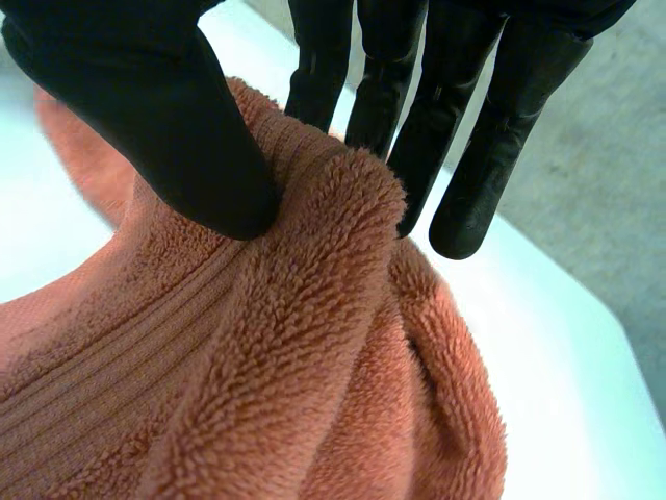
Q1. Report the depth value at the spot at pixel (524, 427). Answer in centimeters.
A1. 29.3 cm

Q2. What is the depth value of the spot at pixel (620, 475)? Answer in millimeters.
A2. 319 mm

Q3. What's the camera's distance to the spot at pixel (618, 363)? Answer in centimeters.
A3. 50.1 cm

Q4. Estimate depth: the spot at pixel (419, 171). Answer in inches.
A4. 5.2 in

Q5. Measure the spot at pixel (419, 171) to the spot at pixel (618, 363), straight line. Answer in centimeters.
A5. 52.2 cm

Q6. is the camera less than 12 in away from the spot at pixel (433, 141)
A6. yes

